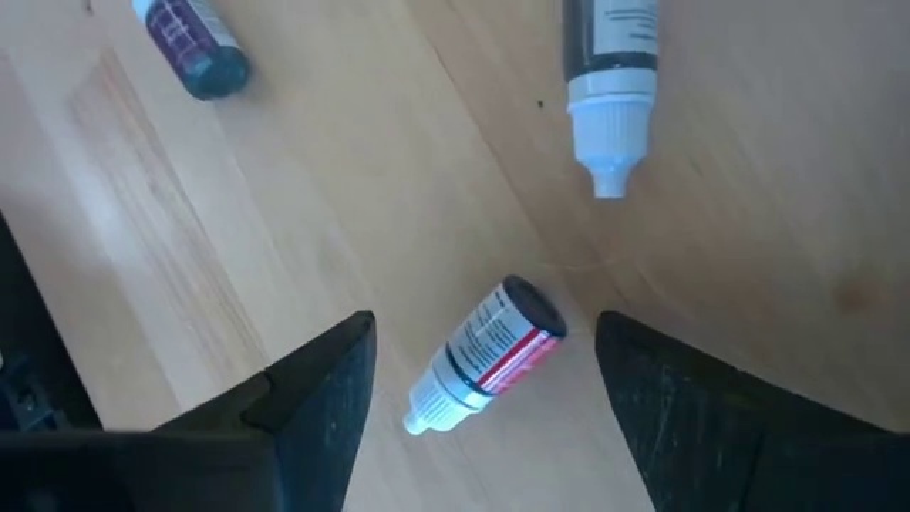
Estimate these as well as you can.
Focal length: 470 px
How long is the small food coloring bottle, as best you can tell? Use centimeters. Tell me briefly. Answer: Around 4.9cm long.
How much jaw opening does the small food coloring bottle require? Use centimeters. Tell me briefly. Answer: About 1.7cm across.
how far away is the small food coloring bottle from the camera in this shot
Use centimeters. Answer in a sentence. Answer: The depth is 10.2cm.
